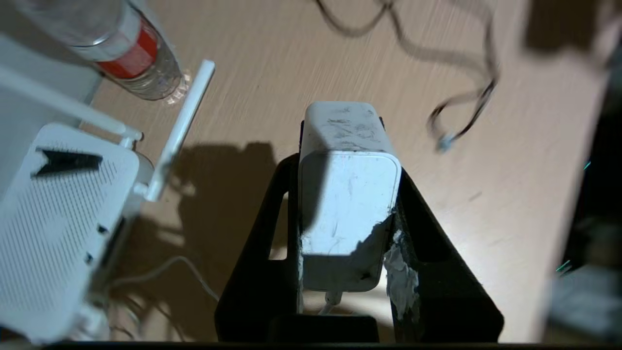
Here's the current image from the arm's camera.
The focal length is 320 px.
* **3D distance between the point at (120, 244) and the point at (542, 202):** 44.5 centimetres
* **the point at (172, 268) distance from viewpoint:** 33.3 centimetres
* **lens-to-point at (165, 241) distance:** 33.9 centimetres
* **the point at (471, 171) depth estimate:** 33.5 centimetres
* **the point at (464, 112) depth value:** 34.7 centimetres
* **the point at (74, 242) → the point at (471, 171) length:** 41.2 centimetres
